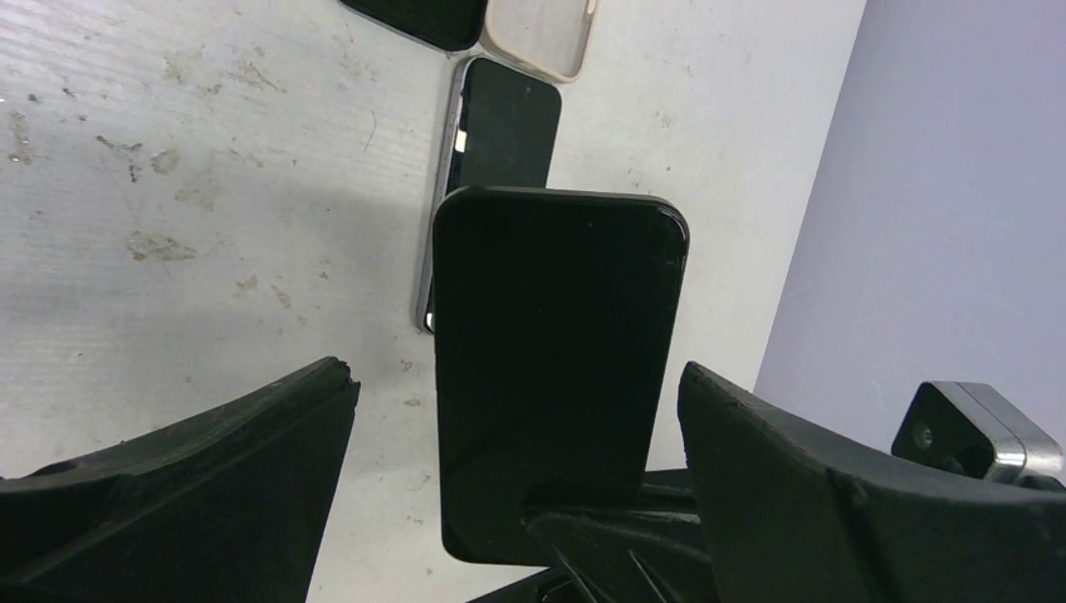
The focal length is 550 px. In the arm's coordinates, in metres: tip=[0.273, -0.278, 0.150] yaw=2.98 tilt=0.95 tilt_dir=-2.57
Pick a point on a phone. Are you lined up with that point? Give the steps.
Phone: pixel (557, 263)
Where the gripper would land if lowered vertically: (467, 351)
Offset right in the picture ~ 0.016 m
Offset up in the picture ~ 0.027 m
Picture right, in the arm's axes = (cos(yaw), sin(yaw)) = (cos(2.98), sin(2.98)) = (-0.987, 0.161)
Picture up, in the arm's axes = (-sin(yaw), cos(yaw)) = (-0.161, -0.987)
Move = offset right * picture right + offset up * picture up = 0.016 * (-0.987, 0.161) + 0.027 * (-0.161, -0.987) = (-0.020, -0.024) m
New position = tip + move = (0.273, -0.278) + (-0.020, -0.024) = (0.253, -0.302) m
Length of the move = sqrt((-0.020)**2 + (-0.024)**2) = 0.031 m
Lined up (within 0.02 m)? 0.031 >= 0.02, so no
